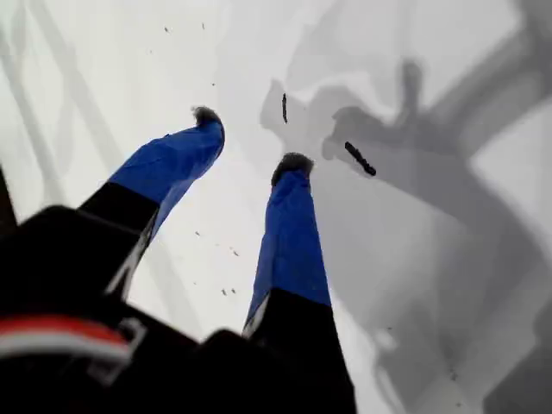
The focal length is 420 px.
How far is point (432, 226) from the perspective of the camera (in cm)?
13.9

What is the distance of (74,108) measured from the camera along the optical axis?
33.1cm

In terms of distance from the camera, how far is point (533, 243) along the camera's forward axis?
11.9 centimetres

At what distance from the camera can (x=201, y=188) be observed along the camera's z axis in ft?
0.739

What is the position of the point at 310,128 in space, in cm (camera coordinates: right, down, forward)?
(1.4, -3.0, 16.1)

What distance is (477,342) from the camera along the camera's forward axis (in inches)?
5.49

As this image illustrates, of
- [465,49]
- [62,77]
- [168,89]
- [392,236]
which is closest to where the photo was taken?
[465,49]

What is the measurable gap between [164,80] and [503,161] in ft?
0.560

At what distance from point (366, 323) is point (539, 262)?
0.233 feet

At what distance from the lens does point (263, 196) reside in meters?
0.191

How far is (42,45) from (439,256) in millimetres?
353

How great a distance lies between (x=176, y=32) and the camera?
20.5 cm

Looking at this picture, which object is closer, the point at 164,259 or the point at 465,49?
the point at 465,49

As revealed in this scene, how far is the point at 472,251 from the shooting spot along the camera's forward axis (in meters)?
0.132

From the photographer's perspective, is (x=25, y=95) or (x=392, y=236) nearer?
(x=392, y=236)

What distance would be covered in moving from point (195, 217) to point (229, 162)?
5.0cm

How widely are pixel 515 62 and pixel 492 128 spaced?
0.017m

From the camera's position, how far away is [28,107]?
0.423m

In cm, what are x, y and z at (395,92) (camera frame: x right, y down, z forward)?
(3.8, -3.6, 13.3)

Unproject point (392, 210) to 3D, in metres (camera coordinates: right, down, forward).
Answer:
(0.042, 0.001, 0.147)

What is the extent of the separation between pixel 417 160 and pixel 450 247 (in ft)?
0.098

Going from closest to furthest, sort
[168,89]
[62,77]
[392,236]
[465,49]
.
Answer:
[465,49], [392,236], [168,89], [62,77]

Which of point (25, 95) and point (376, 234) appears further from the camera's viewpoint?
point (25, 95)
